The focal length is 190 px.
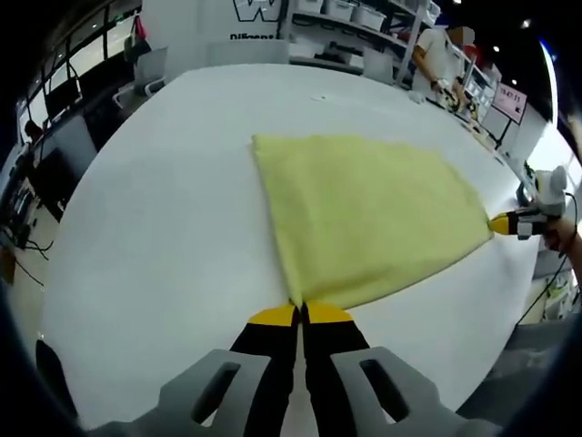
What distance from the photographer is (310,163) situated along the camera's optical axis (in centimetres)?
20.0

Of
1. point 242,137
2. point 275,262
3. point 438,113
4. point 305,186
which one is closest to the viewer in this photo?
point 275,262

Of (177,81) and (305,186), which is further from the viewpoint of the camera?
(177,81)

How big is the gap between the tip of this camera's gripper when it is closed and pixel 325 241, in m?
0.047

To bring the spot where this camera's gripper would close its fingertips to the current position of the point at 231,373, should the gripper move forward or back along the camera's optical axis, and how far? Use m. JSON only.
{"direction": "back", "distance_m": 0.074}

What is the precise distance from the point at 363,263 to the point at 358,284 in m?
0.017

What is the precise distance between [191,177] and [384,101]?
2.070 ft

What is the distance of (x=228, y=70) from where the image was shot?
1.859ft

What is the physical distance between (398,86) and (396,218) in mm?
2324

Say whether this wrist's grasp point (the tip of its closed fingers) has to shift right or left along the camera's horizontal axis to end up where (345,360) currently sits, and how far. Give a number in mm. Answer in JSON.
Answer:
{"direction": "right", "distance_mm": 21}

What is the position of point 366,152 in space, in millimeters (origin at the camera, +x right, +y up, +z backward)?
(93, 86, -229)

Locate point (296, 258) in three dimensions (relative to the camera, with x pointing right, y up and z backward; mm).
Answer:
(1, -29, -139)

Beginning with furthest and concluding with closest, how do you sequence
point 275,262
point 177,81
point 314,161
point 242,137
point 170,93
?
1. point 177,81
2. point 170,93
3. point 242,137
4. point 314,161
5. point 275,262

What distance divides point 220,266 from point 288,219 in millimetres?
66

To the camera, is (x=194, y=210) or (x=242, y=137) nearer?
(x=194, y=210)

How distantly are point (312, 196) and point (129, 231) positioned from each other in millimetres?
184

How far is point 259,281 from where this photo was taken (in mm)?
133

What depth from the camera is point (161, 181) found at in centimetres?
17.8

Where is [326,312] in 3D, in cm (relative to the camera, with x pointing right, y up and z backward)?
(1.7, -5.0, -9.4)

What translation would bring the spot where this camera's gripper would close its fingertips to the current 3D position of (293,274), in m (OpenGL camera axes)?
(0.001, 0.011, -0.008)

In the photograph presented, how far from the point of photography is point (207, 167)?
0.650ft

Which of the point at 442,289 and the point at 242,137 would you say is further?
the point at 242,137

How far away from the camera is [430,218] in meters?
0.178

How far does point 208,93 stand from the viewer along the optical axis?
0.364 m

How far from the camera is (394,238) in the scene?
0.510ft

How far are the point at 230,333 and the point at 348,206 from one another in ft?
0.467

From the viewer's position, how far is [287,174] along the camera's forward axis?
0.187m
